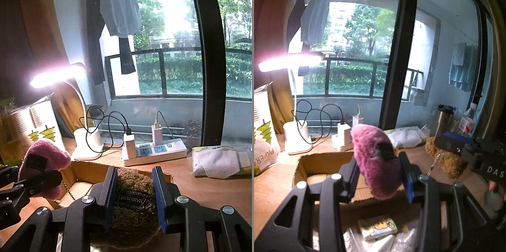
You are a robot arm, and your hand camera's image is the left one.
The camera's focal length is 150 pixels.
Question: The spot at pixel column 80, row 170 — depth?
Answer: 37.2 cm

Question: Checking: how far is the white cloth pack located at column 218, row 162 from the brown plush pouch located at column 134, row 216?
Answer: 32.0 cm

Question: camera to the brown plush pouch located at column 134, row 216 distance pls
Answer: 8.8 cm

Question: In terms of distance from the camera, by what margin does the white cloth pack located at column 218, row 162 exceed the pink pouch located at column 45, row 159?
Answer: 17.0 cm

Question: Where along the depth axis is the spot at pixel column 203, row 27, counting from the camera?
Answer: 33.7 cm

Question: does the spot at pixel column 160, row 185 exceed 5.7 cm in distance from the camera
Answer: Yes

